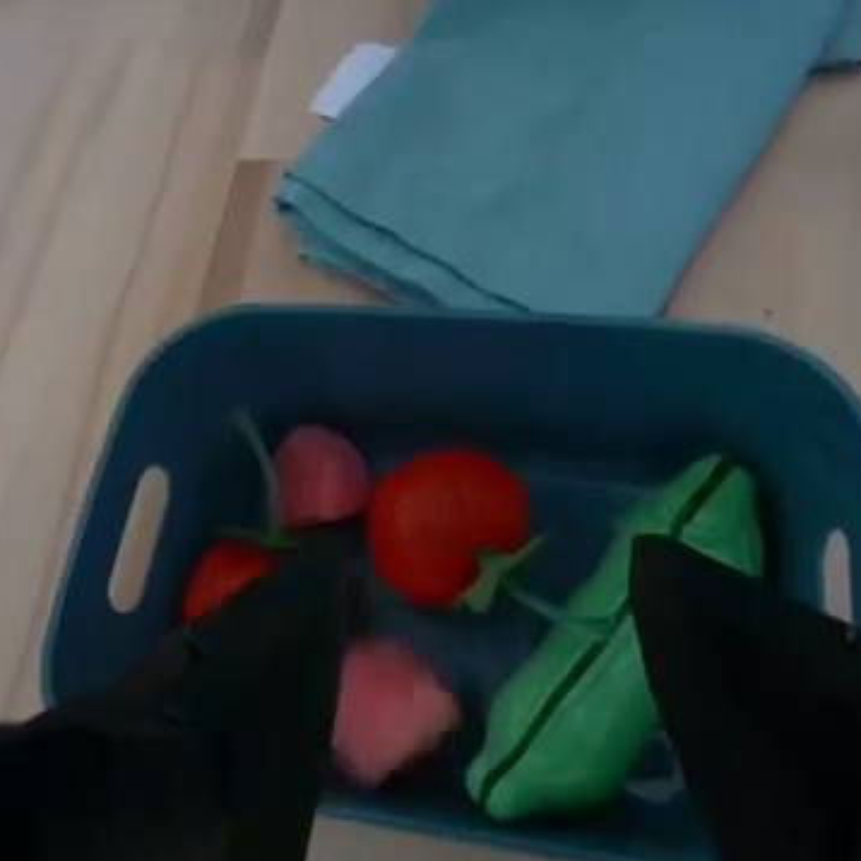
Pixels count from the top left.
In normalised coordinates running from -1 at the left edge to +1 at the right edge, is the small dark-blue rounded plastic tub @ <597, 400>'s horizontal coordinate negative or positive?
positive

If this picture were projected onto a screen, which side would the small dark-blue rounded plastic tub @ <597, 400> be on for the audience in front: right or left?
right

